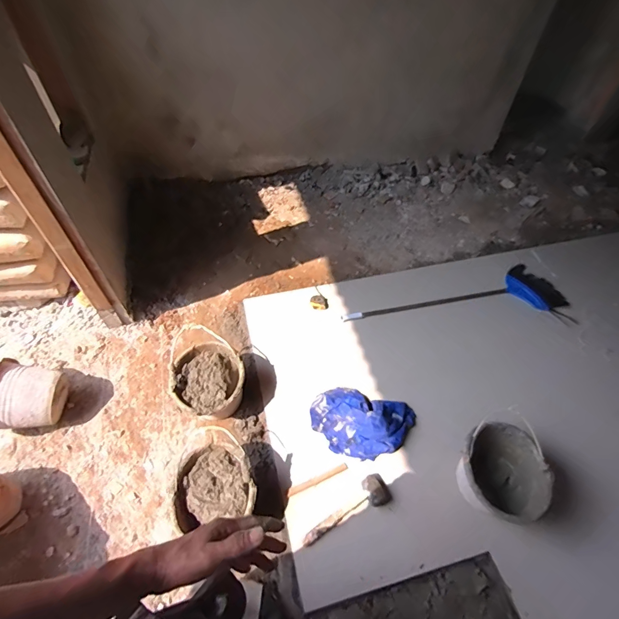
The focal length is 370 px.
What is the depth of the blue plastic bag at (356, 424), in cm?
139.0
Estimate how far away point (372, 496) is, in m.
1.167
